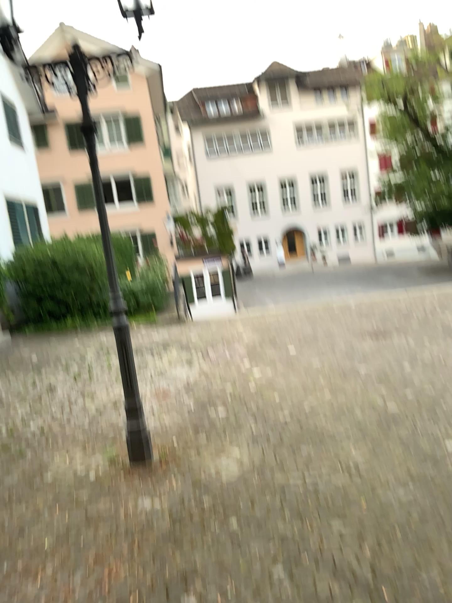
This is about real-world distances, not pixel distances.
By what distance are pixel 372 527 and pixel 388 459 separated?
37.4 inches

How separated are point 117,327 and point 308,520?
6.05 ft

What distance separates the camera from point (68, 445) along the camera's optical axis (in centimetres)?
463

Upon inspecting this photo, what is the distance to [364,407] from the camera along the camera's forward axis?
4773 millimetres

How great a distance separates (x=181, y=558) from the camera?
2.61 m

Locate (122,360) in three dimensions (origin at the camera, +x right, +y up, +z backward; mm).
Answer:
(-795, -461, -3838)

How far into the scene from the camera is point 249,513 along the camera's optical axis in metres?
3.01

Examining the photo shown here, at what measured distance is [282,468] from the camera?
362 centimetres

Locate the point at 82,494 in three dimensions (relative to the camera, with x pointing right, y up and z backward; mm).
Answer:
(-1019, -1374, -3557)

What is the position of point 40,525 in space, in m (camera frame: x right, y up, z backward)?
(-1.18, -1.42, -3.17)

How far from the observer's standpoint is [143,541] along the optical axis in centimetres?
282

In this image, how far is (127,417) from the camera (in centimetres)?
392

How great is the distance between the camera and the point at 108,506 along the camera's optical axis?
10.9 feet

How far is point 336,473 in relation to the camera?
11.3 ft
